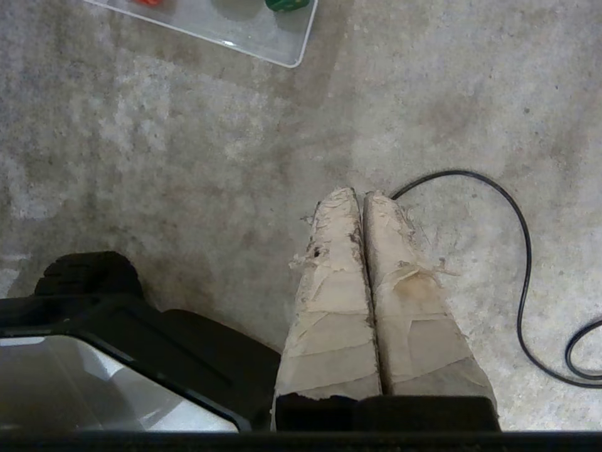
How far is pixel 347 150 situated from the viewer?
508 mm

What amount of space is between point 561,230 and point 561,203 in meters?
0.036

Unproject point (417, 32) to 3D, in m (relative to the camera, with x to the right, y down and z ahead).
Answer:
(0.137, -0.227, 0.466)

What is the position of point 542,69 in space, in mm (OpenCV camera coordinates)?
(285, -184, 458)

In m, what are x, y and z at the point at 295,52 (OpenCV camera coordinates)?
(-0.007, -0.209, 0.490)

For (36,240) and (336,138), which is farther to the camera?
(36,240)

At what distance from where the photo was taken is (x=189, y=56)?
1.654ft

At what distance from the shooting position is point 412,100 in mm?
484

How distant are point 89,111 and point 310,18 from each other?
30.5cm

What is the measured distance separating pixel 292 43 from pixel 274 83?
52 mm

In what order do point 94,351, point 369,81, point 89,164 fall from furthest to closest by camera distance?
point 89,164 → point 369,81 → point 94,351

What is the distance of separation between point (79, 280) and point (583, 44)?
0.638 meters

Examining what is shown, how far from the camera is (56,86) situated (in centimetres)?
53.2

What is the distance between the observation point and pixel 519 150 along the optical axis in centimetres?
48.2

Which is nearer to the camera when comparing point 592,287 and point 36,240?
point 592,287

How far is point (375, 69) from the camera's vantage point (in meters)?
0.481

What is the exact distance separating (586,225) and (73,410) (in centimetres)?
59.4

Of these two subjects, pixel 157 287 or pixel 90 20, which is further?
pixel 157 287

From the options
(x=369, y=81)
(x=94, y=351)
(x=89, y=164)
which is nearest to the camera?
(x=94, y=351)

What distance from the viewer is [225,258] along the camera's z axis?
0.563 metres

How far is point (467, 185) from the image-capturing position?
49.7 centimetres

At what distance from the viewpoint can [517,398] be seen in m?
0.568

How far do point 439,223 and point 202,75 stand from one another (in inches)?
13.90
